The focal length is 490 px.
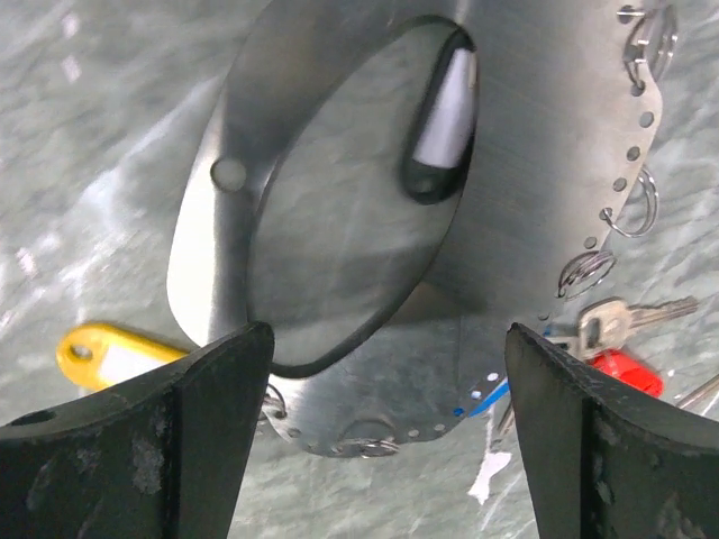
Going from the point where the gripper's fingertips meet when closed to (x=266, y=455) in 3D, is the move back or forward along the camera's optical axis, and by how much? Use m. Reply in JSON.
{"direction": "forward", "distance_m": 0.032}

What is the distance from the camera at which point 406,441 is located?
0.18 m

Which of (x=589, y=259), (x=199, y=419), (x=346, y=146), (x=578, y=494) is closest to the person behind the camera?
(x=578, y=494)

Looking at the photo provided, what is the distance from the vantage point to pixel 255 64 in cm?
11.9

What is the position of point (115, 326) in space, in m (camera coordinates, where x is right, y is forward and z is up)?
(-0.070, 0.147, -0.016)

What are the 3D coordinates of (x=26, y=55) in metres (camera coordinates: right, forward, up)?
(-0.072, 0.112, 0.047)

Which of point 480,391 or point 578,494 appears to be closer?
point 578,494

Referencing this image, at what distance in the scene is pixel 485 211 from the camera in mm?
139

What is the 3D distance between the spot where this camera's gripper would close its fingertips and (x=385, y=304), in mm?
11

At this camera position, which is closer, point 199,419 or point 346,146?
point 199,419

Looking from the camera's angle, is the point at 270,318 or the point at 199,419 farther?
the point at 270,318

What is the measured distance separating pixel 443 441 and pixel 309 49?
151 mm

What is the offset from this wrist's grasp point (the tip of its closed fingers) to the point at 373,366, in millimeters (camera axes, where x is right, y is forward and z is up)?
(-3, 15, -14)

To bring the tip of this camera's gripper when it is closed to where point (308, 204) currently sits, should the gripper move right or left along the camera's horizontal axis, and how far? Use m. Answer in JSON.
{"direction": "left", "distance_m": 0.022}

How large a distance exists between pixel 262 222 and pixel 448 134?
0.186 ft

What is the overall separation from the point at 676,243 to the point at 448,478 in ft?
0.43

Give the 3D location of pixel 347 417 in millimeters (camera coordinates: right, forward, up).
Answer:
(-4, 173, -52)

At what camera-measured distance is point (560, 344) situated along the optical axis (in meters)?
0.18

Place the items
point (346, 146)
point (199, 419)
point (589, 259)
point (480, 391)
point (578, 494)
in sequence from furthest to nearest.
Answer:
point (480, 391), point (589, 259), point (346, 146), point (199, 419), point (578, 494)

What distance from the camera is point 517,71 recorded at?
0.394ft

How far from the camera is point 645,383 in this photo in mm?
191

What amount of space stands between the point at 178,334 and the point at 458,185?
0.10 m

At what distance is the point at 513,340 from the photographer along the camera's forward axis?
0.434 ft

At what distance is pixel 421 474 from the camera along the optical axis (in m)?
0.20

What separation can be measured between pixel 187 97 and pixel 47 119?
1.24 inches

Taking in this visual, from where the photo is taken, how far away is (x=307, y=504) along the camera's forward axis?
19.8 cm
